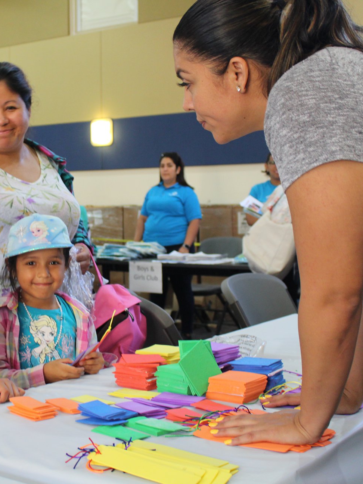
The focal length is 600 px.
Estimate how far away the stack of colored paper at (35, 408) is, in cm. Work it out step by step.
Edge pixels: (9, 399), (55, 415)
Physical span ~ 10.8 cm
Apparent span = sqrt((55 - 9)**2 + (415 - 399)**2) = 49 px
Depth = focal length * physical span / apparent span = 600 * 10.8 / 49 = 132.2 cm
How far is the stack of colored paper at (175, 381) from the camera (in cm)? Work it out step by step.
Edge pixels: (156, 383), (189, 383)
Physical span ~ 8.1 cm
Apparent span = 189 - 156 = 33 px
Depth = focal length * physical span / apparent span = 600 * 8.1 / 33 = 147.3 cm
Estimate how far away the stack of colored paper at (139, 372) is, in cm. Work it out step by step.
Edge pixels: (115, 364), (165, 364)
Physical span ~ 13.1 cm
Apparent span = 165 - 115 = 50 px
Depth = focal length * physical span / apparent span = 600 * 13.1 / 50 = 157.2 cm
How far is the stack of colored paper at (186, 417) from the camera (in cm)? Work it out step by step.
Edge pixels: (165, 411), (199, 419)
Physical span ~ 7.5 cm
Apparent span = sqrt((199 - 165)**2 + (419 - 411)**2) = 35 px
Depth = focal length * physical span / apparent span = 600 * 7.5 / 35 = 128.6 cm
